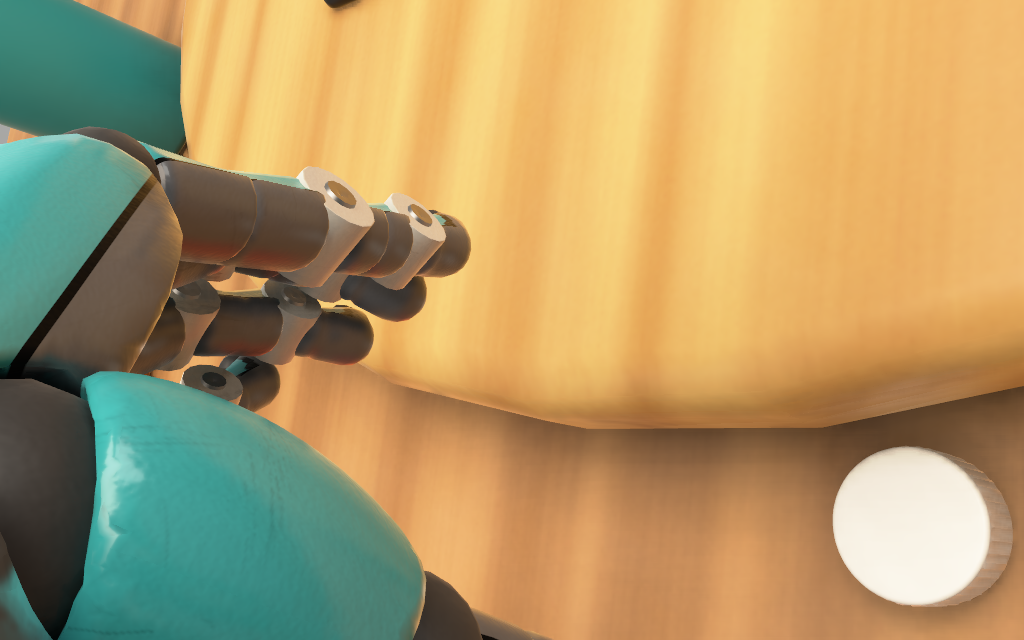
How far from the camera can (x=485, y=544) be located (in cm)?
29.0

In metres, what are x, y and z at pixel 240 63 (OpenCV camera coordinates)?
(-0.107, -0.101, 0.372)

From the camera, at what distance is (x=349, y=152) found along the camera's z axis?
1.001ft

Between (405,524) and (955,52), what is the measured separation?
22.0cm

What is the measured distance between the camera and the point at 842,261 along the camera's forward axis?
18.0 cm

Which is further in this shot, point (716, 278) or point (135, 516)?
point (716, 278)

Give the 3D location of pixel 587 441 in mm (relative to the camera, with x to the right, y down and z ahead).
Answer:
(22, 35, 271)

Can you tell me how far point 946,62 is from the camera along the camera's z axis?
17.4 cm

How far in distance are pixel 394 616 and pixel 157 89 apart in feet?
1.525

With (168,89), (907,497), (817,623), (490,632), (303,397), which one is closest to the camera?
(490,632)

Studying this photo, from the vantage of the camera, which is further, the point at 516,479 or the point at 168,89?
the point at 168,89

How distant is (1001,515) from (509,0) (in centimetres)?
17.9

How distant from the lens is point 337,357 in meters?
0.142

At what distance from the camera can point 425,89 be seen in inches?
11.16

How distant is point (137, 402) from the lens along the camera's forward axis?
2.27 inches

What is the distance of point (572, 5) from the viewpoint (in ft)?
0.808

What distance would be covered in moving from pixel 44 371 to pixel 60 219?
1.3 centimetres

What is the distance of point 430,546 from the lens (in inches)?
12.07

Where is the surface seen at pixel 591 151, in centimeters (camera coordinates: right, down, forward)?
(2.0, -4.1, 23.1)

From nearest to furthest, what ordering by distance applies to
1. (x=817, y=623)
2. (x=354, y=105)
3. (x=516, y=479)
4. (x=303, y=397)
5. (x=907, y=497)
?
(x=907, y=497) → (x=817, y=623) → (x=516, y=479) → (x=354, y=105) → (x=303, y=397)

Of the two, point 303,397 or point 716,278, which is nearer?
point 716,278

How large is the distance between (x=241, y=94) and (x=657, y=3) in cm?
19.8
